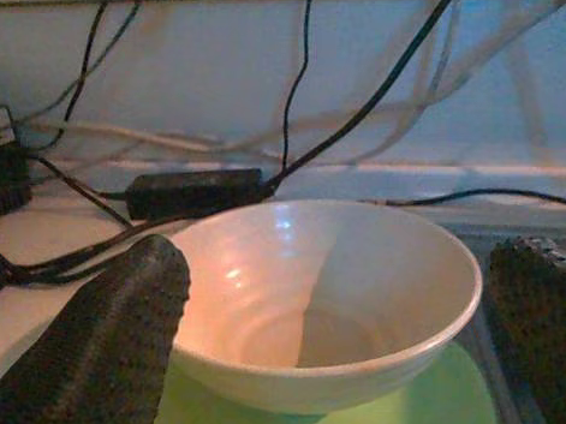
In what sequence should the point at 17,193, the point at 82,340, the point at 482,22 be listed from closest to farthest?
1. the point at 82,340
2. the point at 482,22
3. the point at 17,193

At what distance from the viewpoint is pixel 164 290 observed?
0.292 ft

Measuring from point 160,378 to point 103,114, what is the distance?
477 millimetres

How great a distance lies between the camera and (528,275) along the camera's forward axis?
0.289 ft

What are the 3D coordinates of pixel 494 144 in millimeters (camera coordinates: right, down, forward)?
(200, -63, 456)

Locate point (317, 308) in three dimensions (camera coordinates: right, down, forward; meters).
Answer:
(0.021, 0.059, 0.293)

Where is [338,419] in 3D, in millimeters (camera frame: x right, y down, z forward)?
(26, 99, 228)

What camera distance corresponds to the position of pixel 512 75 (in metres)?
0.418

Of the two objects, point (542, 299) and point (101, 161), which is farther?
point (101, 161)

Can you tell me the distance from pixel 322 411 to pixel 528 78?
0.357 m

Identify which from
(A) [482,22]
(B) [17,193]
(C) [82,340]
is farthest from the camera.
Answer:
(B) [17,193]

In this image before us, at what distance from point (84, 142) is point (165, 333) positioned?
1.602 ft

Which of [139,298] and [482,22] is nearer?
[139,298]

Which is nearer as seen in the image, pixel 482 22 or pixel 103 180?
pixel 482 22

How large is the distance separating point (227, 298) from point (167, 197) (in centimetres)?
22.2

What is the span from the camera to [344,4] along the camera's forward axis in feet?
1.377

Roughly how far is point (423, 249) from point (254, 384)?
0.411 ft

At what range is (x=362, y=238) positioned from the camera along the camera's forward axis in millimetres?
293

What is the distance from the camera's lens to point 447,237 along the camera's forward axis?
249 mm

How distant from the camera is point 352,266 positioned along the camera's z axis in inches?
11.52

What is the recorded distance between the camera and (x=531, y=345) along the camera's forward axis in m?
0.085

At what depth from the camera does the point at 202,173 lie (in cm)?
49.8

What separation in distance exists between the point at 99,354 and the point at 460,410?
0.666ft
